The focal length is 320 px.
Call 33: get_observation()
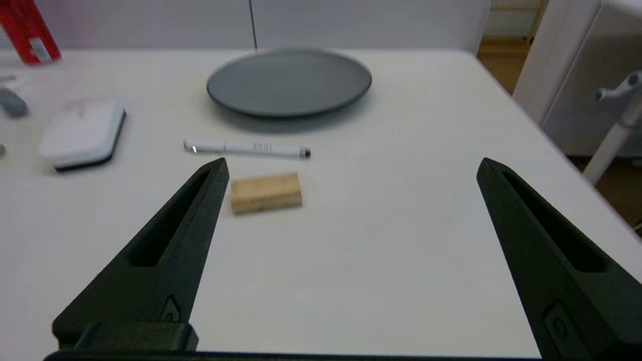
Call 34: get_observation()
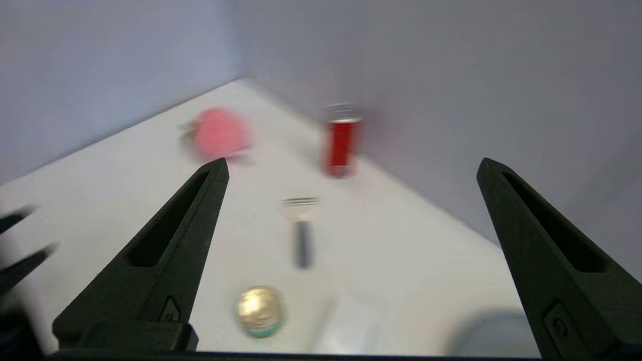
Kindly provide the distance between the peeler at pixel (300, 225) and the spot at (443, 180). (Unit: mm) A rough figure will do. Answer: 272
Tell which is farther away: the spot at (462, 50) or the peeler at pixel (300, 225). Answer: peeler at pixel (300, 225)
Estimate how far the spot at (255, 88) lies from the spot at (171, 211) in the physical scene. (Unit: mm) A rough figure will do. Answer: 896
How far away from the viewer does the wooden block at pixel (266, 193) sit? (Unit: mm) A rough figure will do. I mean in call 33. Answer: 261
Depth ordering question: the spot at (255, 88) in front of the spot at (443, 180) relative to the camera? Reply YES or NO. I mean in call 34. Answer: NO
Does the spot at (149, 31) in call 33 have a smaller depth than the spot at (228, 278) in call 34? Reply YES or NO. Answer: NO
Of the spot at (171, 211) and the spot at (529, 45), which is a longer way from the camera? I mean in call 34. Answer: spot at (529, 45)
